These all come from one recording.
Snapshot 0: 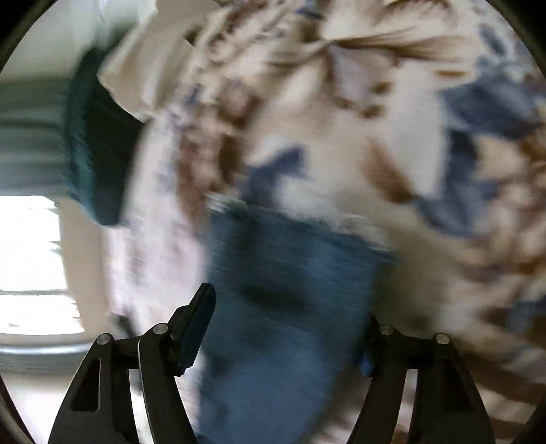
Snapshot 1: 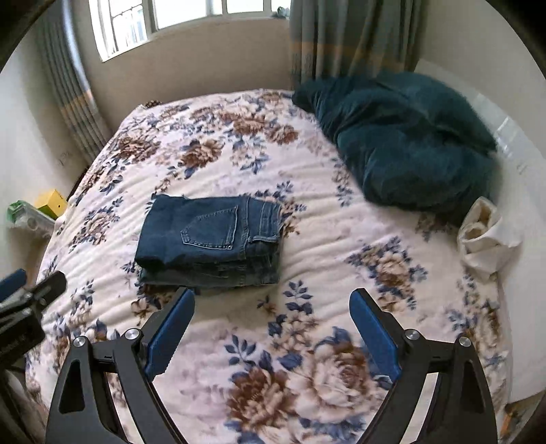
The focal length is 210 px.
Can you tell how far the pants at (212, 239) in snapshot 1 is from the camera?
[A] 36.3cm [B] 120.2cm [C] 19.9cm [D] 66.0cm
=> A
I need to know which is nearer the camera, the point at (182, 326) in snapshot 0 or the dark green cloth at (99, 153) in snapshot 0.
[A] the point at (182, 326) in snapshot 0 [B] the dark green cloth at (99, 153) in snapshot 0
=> A
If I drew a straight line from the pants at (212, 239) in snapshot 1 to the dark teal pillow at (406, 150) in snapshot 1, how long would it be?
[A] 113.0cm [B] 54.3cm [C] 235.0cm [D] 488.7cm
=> B
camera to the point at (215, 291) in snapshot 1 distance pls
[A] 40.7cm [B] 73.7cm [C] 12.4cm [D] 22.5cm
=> A
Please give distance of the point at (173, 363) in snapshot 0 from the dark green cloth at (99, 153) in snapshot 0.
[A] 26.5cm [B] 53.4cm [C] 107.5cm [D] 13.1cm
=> B
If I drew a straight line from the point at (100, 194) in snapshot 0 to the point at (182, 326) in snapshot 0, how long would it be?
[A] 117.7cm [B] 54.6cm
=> B
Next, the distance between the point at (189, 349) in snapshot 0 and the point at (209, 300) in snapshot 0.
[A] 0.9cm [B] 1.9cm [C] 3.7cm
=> C
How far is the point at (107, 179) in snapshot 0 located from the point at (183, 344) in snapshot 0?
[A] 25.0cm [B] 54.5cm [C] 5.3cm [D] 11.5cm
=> B
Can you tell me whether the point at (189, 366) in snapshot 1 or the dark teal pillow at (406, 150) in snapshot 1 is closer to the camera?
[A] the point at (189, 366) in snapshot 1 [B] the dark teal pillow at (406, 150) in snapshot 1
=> A
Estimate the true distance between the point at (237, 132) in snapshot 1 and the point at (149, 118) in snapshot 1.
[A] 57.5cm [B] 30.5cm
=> A
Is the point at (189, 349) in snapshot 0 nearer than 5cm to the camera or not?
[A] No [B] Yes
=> A
